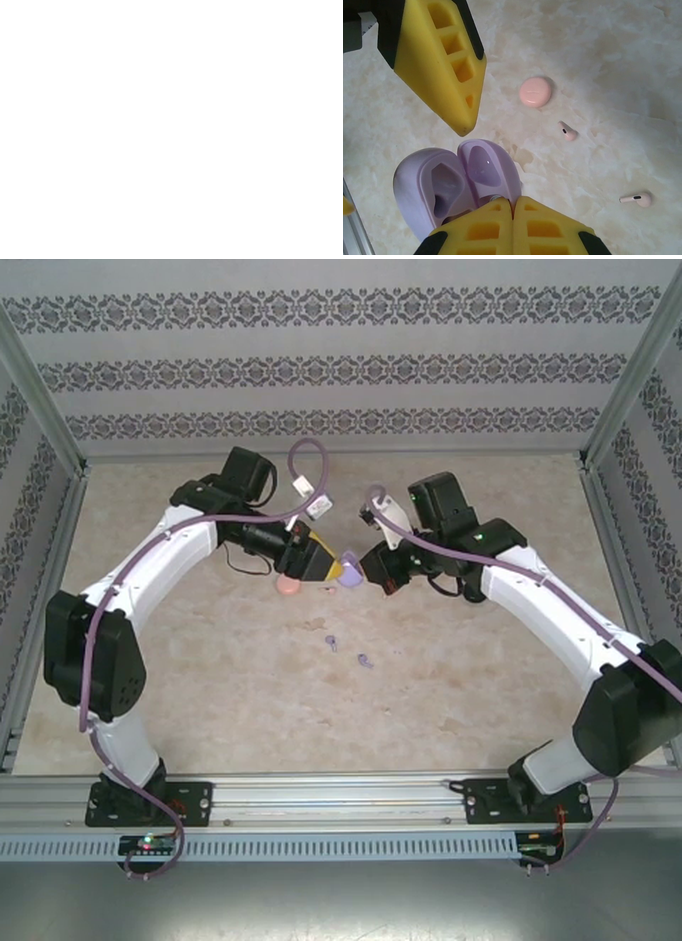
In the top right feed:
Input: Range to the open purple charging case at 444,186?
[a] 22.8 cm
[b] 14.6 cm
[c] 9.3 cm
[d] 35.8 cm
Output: [c] 9.3 cm
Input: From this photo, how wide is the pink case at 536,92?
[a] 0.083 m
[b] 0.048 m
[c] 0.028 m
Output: [b] 0.048 m
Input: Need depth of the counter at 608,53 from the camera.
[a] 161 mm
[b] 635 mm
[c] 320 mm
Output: [c] 320 mm
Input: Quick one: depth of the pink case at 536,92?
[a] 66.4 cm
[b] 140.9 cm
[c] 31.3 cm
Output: [c] 31.3 cm
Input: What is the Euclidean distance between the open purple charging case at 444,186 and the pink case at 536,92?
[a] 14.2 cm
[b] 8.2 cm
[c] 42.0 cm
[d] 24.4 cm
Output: [d] 24.4 cm
